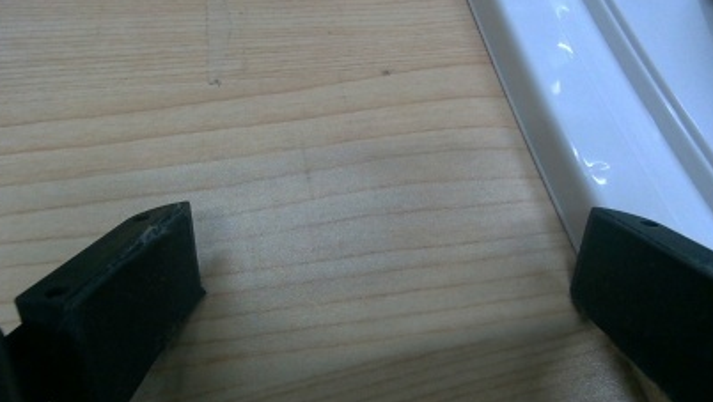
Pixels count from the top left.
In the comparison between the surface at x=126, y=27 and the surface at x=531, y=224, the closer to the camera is the surface at x=531, y=224.
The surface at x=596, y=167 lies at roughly 10.6 cm from the camera.
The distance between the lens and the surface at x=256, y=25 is 13.6 cm.
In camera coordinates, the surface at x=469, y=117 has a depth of 12.0 cm.
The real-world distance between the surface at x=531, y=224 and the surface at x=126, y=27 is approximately 14.8 cm.
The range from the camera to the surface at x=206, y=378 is 8.7 cm.
